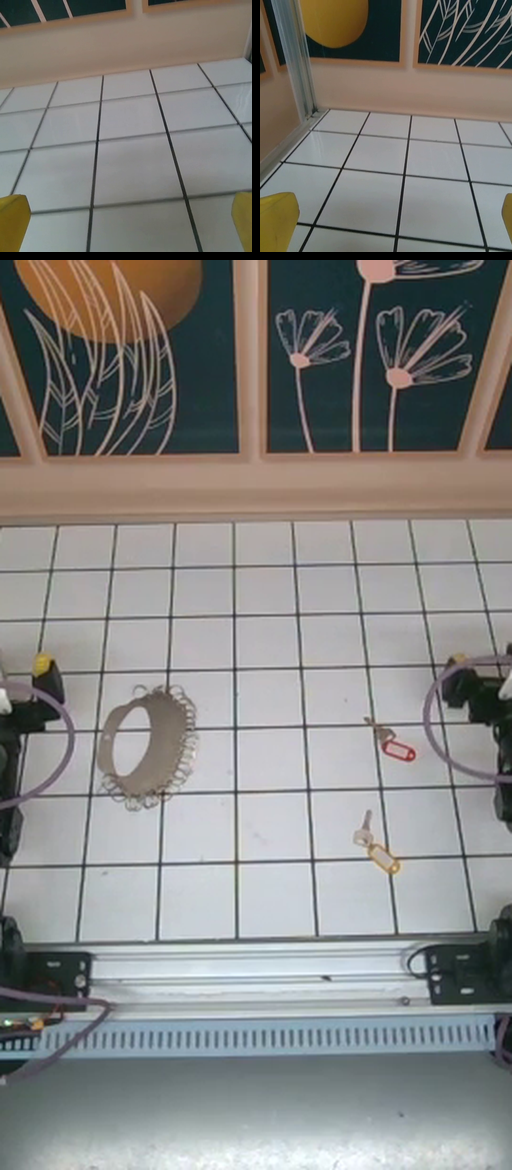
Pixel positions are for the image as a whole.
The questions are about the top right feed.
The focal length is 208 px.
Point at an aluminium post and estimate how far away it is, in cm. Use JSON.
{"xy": [296, 57], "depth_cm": 47.0}
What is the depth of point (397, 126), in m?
0.45
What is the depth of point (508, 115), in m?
0.50
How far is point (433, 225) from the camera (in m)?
0.25
